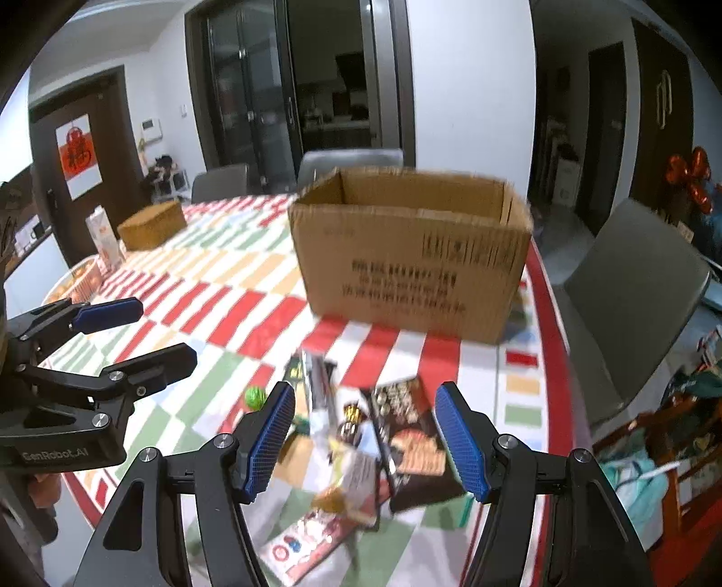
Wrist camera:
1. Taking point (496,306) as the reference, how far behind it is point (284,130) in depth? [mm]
1208
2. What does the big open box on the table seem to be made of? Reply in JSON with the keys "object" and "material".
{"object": "open box", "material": "cardboard"}
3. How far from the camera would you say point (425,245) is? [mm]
232
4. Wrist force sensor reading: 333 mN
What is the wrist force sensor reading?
The wrist force sensor reads 333 mN.
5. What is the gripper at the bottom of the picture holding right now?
Nothing, it's open and empty.
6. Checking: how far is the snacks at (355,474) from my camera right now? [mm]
171
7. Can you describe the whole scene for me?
A table with a colourful striped and checked cloth stands in a room with white walls and dark door frames. An open box sits on it, with a small pile of packaged items in front. Grey chairs stand around the table, and black gripper parts with blue pads reach in from the edges of the view.
